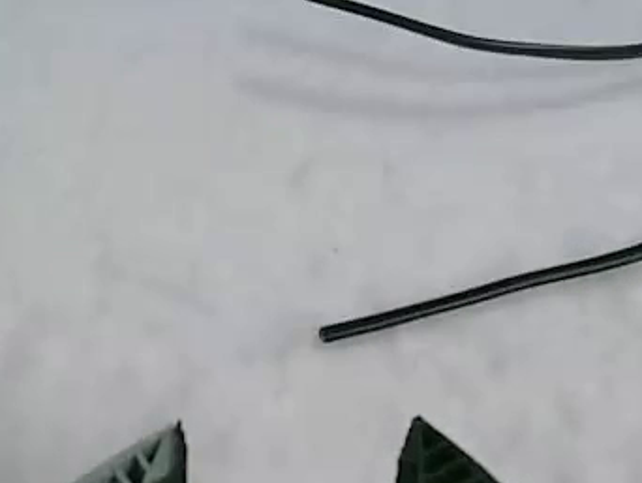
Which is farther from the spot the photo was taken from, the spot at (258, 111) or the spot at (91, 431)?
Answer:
the spot at (258, 111)
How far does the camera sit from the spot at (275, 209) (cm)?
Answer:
~19.8 cm
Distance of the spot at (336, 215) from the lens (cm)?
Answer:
~19.9 cm
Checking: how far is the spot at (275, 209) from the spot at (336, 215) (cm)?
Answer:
~1.4 cm
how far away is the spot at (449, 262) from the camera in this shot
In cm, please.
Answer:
~19.7 cm
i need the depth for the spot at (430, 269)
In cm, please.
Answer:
~19.5 cm
